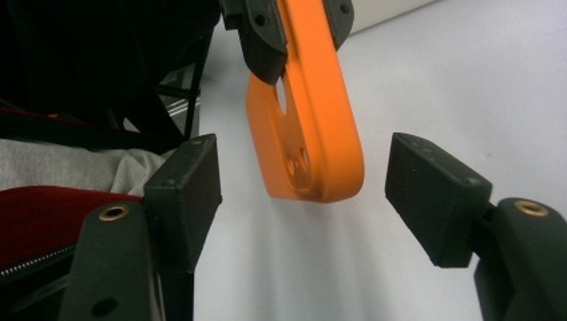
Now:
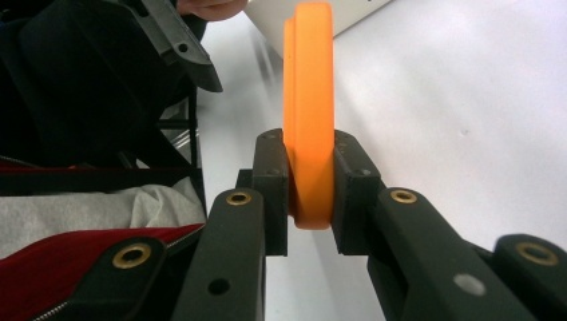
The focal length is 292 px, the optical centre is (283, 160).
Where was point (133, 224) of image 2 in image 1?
[114, 188]
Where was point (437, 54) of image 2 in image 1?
[470, 68]
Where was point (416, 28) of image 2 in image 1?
[451, 37]
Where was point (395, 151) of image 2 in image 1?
hidden
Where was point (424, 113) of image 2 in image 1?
[447, 126]
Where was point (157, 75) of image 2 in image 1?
[167, 33]
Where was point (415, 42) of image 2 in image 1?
[448, 51]
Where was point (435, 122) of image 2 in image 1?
[457, 138]
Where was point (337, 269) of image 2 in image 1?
[330, 273]
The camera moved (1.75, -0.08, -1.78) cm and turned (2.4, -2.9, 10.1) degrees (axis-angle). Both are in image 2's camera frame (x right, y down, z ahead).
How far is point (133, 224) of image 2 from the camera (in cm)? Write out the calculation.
In image 1: (114, 188)
Lens distortion: small
Without the rotation = (114, 188) rotated by (-2.4, 2.9, -10.1) degrees = (140, 227)
Disparity in x = 140 - 133 = 7 px, too small to triangulate
Depth ≈ 31.6 cm
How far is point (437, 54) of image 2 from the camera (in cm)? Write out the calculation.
In image 1: (470, 68)
Lens distortion: small
Without the rotation = (470, 68) rotated by (-2.4, 2.9, -10.1) degrees = (470, 45)
Disparity in x = 470 - 437 = 33 px
Pixels from centre = 470 - 283 = 187 px
Depth = (focal length × move right - pixels from centre × move ahead) / disparity = (292 × 1.75 - 187 × (-1.78)) / 33 = (511 - (-332.86)) / 33 = 843.86 / 33 = 25.6 cm
